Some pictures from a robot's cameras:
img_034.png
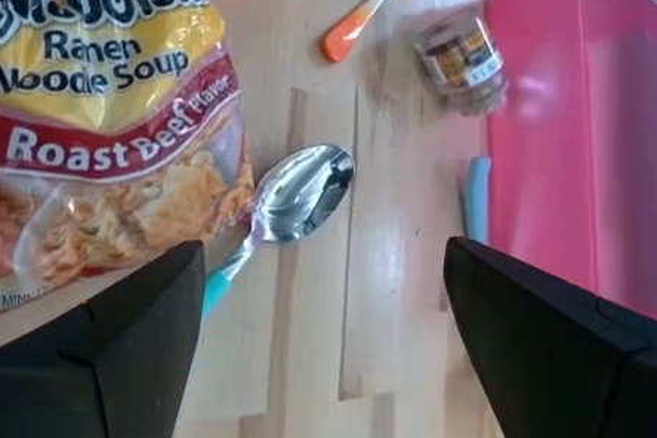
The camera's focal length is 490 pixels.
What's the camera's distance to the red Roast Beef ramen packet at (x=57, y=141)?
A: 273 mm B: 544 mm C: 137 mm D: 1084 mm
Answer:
C
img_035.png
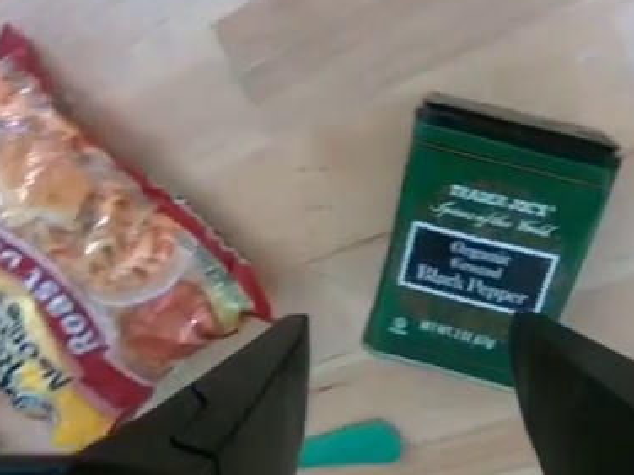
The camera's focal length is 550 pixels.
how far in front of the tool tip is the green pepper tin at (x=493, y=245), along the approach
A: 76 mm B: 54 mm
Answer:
B
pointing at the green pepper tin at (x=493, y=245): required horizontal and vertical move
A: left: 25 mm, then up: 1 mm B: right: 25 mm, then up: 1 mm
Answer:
B
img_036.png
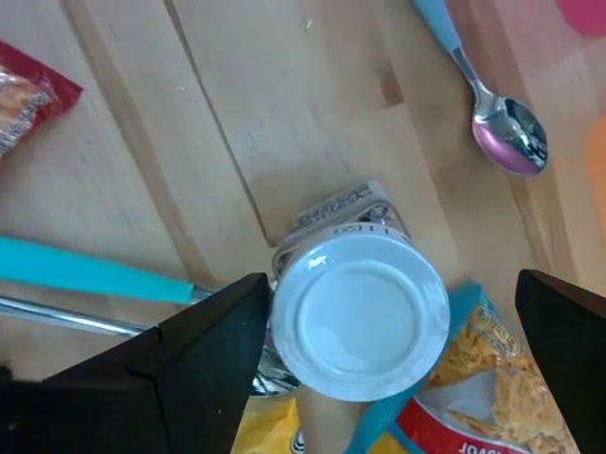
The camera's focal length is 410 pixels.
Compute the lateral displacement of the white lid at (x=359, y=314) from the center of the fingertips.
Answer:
Left: 11 mm
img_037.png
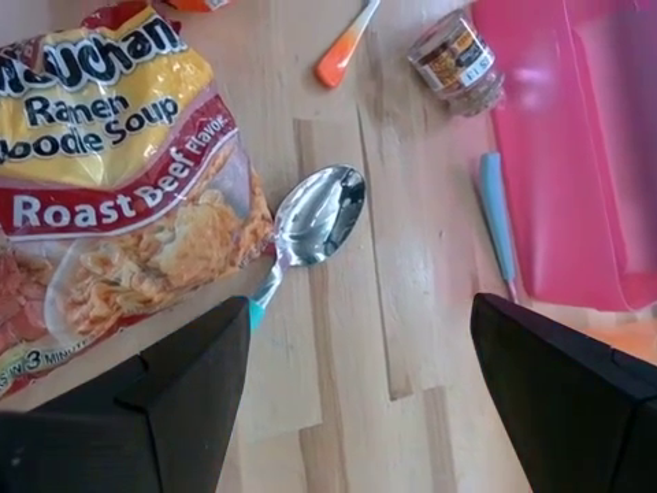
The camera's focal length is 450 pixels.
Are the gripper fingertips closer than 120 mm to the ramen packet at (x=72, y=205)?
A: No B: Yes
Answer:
B
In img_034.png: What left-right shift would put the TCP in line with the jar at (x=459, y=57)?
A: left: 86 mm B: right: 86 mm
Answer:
B
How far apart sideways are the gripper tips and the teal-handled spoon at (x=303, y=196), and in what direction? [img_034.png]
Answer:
Left: 5 mm
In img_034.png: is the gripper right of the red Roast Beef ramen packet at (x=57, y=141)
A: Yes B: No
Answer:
A
